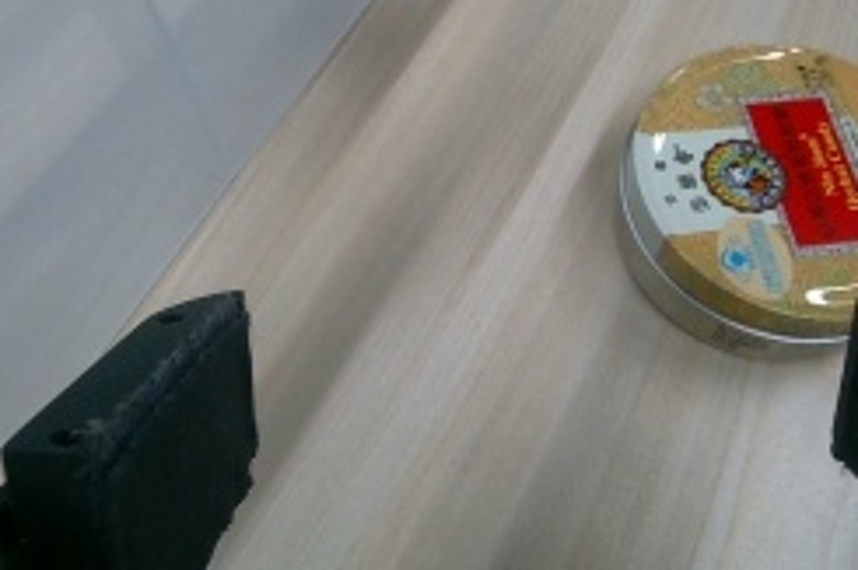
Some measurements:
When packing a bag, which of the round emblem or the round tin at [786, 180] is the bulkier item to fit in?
the round tin
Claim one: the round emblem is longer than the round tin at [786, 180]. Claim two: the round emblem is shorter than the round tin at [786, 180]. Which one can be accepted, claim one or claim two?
claim two
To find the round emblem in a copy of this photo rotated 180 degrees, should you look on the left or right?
left
